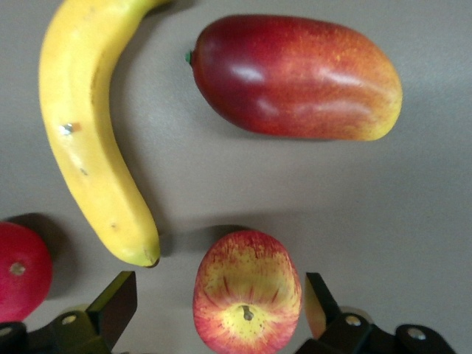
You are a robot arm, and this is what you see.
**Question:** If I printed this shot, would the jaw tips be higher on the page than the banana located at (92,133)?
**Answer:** No.

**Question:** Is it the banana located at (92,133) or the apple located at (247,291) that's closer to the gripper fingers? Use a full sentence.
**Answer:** Considering the banana located at (92,133) and the apple located at (247,291), the one nearest the gripper tips turns out to be the apple.

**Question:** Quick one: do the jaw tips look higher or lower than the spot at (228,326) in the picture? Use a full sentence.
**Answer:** The jaw tips are higher in the picture.

